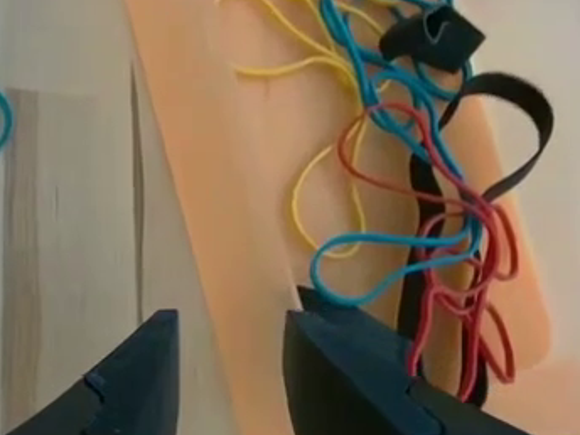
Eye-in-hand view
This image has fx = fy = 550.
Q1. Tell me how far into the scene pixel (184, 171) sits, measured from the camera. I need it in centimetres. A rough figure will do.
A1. Approximately 20 centimetres.

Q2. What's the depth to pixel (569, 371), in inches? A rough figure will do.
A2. Approximately 11 inches.

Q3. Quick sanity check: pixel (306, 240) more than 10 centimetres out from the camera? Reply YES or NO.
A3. YES.

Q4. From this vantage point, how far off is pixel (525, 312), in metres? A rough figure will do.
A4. Approximately 0.27 metres.

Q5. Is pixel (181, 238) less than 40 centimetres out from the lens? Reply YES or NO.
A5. YES.

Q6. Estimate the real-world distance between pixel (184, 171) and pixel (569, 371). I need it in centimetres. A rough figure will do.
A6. Approximately 20 centimetres.

